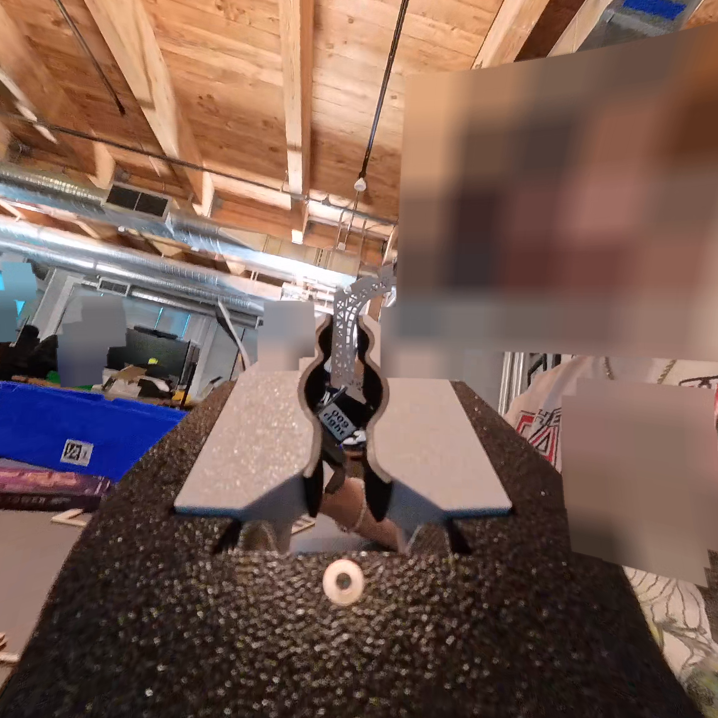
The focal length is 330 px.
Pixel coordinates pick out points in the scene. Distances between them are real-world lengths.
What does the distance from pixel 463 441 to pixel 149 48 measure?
148.13 inches

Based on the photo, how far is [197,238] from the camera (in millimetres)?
3748

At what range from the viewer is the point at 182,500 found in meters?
0.064

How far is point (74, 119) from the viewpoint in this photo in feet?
10.929

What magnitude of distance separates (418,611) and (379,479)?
2.6 centimetres

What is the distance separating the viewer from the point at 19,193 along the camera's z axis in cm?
354.0

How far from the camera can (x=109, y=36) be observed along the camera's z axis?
218.2cm

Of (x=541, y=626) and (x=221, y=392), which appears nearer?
(x=541, y=626)

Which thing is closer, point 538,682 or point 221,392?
point 538,682

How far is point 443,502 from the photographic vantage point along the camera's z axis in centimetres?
6.6

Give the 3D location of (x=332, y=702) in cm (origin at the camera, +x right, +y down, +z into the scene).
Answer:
(-0.3, 4.0, 4.0)

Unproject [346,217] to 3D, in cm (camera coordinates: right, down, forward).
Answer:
(-17.0, -176.1, 412.3)

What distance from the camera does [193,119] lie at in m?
3.173

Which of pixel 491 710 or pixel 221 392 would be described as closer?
pixel 491 710

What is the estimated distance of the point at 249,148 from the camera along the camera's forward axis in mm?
3378

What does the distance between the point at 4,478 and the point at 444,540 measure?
1.602 feet

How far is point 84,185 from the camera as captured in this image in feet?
11.443

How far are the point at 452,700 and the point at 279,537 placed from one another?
0.042m

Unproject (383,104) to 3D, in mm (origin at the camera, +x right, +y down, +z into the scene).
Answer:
(191, -2056, 2663)

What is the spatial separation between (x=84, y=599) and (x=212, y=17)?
11.326ft

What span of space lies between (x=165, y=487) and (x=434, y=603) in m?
0.054
